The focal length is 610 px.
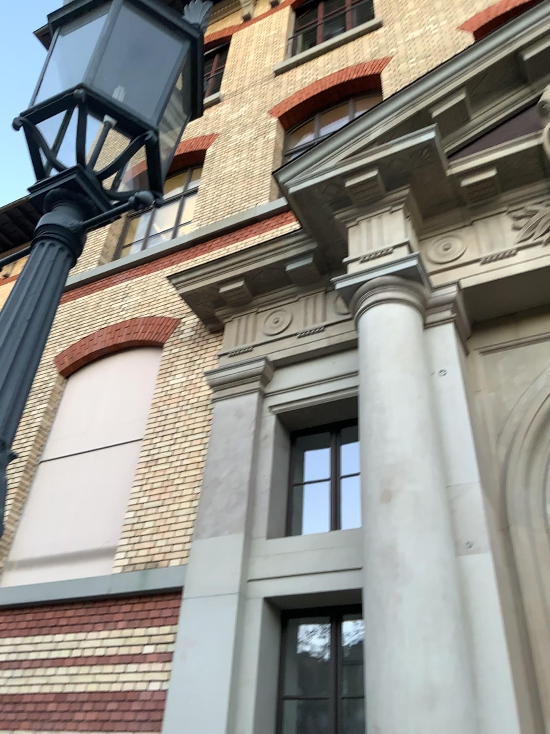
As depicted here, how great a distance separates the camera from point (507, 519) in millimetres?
4309

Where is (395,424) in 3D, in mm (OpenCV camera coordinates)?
(835, 445, 4203)

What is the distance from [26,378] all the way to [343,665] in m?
4.10

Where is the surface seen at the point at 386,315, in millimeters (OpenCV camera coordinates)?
(903, -354, 4891)

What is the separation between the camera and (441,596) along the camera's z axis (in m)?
3.50

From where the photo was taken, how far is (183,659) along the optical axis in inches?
181

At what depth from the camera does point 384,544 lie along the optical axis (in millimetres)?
3703

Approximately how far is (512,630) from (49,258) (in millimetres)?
3691

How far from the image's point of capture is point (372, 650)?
340cm

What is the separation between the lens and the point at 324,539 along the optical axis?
4836mm

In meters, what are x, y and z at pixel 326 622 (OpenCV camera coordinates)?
(0.41, 2.04, 4.75)

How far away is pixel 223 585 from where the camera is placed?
489 cm

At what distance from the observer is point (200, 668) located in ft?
14.9

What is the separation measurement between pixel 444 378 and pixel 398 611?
1.86m

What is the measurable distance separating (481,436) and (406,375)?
2.91 feet

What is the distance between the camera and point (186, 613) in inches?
189
